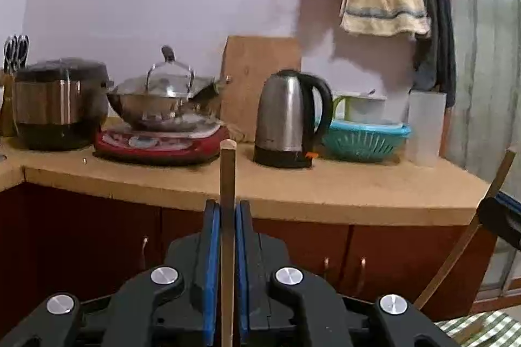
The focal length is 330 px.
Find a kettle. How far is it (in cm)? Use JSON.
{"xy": [286, 137], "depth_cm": 77.3}
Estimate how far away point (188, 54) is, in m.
1.154
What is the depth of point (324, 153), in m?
0.962
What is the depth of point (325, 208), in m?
0.560
